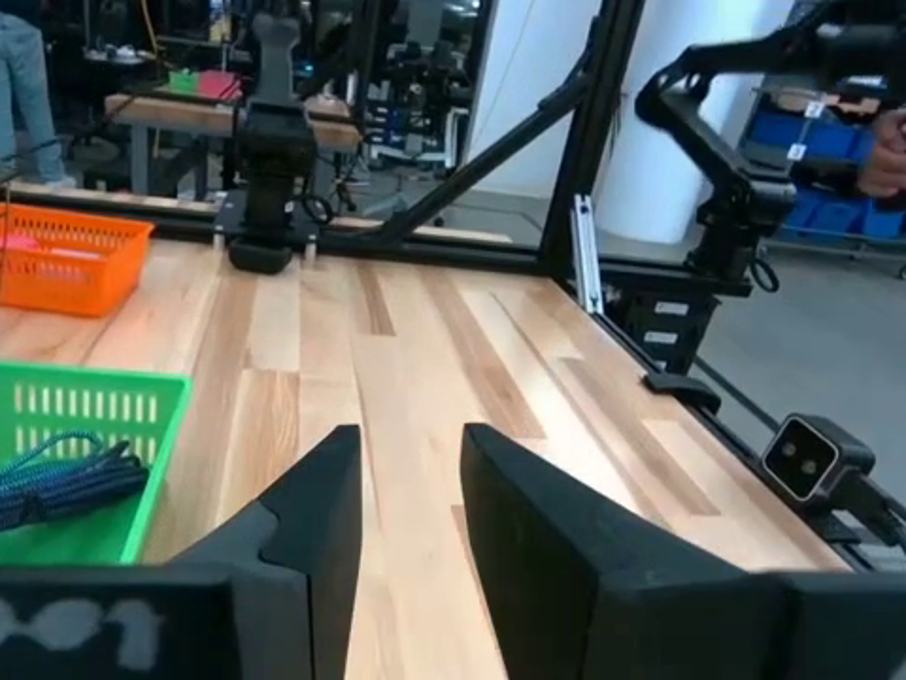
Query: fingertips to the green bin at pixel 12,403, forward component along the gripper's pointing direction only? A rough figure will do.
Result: 20 centimetres
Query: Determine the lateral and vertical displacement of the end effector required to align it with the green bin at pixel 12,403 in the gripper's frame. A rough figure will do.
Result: Left: 20 centimetres, then down: 8 centimetres
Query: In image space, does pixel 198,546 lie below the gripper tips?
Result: Yes
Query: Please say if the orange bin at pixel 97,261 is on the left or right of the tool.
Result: Left
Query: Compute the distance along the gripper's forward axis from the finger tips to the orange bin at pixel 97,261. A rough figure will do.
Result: 38 centimetres
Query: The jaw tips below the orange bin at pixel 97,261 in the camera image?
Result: Yes
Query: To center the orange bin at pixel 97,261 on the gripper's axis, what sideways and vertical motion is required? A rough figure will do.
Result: Left: 22 centimetres, then down: 5 centimetres
